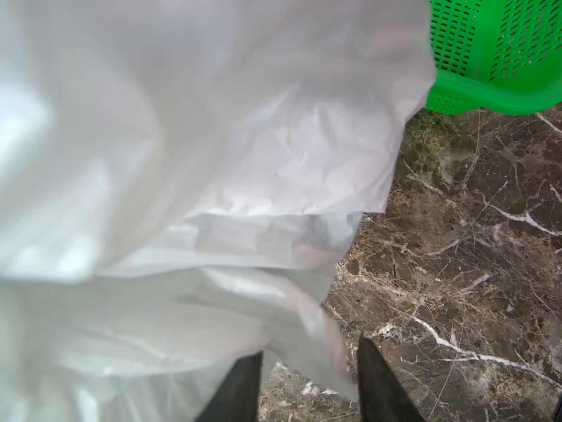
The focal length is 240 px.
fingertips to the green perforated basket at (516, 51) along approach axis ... 23.1cm
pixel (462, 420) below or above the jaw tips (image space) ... below
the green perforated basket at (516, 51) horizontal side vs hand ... right
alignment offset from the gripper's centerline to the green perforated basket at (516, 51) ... 21.7cm right and 12.2cm up
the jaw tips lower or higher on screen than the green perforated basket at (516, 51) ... lower
